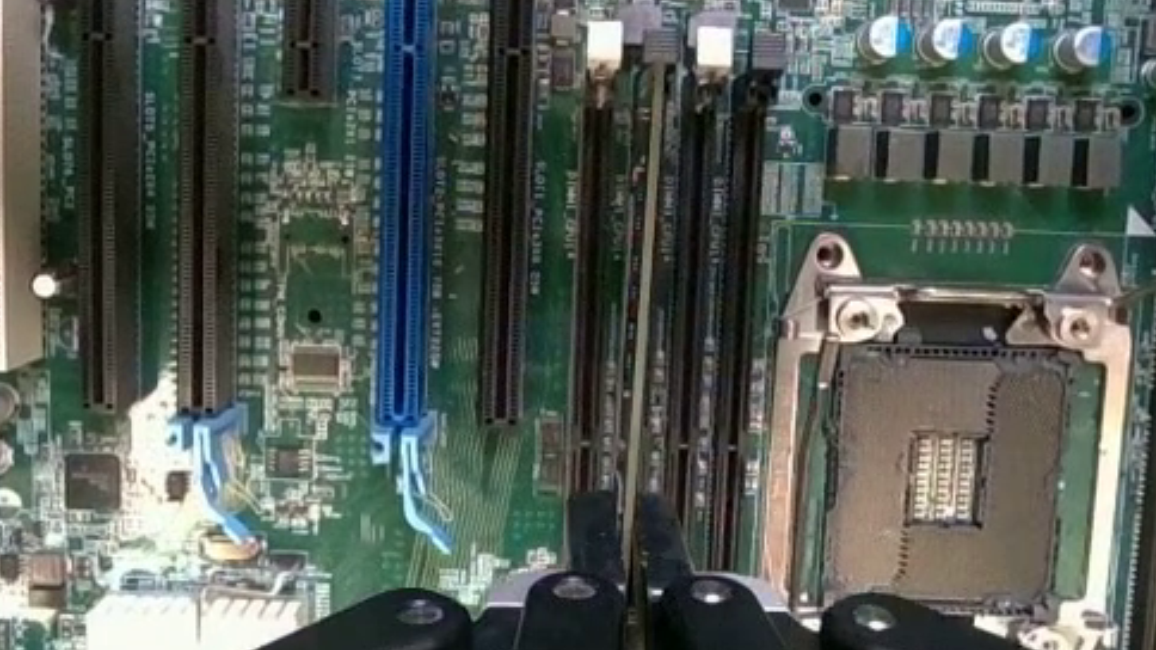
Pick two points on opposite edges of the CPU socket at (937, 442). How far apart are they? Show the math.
Real size ≈ 7.5 cm
Endpoints: (772, 431), (1120, 456)
Size in pixels = √((1120 − 772)² + (456 − 431)²) = 349 px
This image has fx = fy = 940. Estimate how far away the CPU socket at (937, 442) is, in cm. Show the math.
Depth = focal length × real size ÷ size in pixels = 940 × 7.5 ÷ 349 = 20.2 cm
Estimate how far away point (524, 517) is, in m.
0.200
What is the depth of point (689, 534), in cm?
19.7
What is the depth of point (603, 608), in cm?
10.7
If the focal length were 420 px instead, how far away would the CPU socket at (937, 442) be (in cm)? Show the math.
Depth = focal length × real size ÷ size in pixels = 420 × 7.5 ÷ 349 = 9.0 cm
